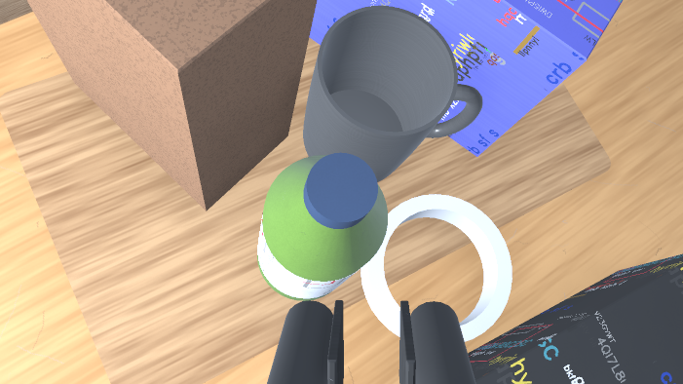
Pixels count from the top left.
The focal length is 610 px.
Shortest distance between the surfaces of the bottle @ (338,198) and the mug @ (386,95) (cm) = 2.1 centimeters
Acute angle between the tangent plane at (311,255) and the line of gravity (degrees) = 29 deg
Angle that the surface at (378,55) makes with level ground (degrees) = 89 deg
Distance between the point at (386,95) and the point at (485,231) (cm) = 11.8 centimeters
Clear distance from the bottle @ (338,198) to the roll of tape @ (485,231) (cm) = 0.7 centimeters
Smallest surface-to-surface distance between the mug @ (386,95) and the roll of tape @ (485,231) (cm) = 2.2 centimeters
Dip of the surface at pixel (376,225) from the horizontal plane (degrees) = 61 deg
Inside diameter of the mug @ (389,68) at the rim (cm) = 7.4 centimeters
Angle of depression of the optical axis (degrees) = 72 deg
